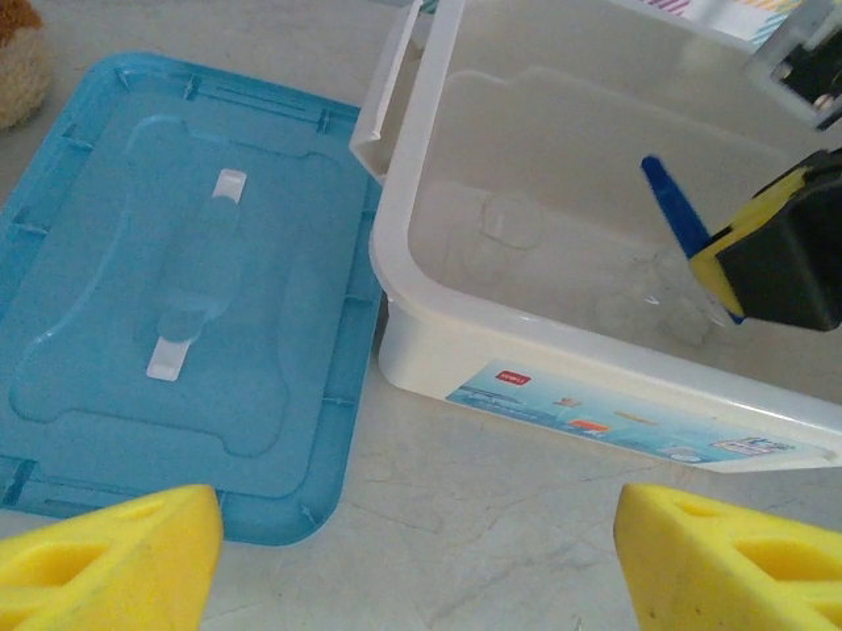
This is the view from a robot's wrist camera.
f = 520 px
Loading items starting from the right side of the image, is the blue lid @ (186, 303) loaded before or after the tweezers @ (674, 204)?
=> After
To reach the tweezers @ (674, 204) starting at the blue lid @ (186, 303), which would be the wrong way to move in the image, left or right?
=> Left
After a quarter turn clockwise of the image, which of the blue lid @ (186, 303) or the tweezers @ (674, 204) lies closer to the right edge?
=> The tweezers
